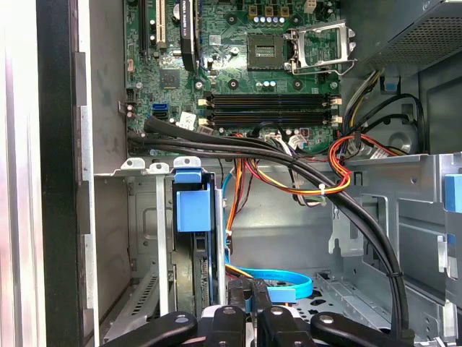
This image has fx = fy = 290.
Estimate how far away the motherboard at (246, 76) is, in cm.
33.1
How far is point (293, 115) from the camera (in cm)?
32.5
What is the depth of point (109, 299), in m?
0.239
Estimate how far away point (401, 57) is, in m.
0.288
